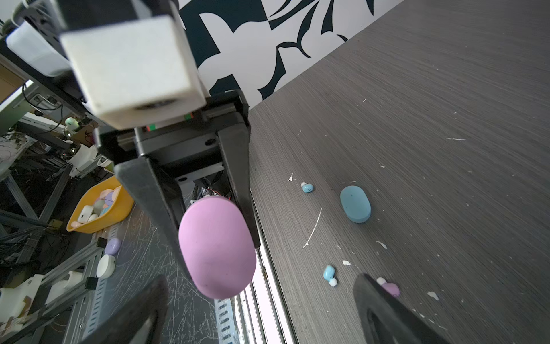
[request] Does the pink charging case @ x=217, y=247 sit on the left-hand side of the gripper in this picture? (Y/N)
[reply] Y
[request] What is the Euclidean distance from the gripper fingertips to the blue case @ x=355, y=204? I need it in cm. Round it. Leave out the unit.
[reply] 27
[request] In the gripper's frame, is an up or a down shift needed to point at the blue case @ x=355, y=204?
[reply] down
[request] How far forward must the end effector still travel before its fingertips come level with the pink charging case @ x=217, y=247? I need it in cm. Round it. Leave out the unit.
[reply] 2
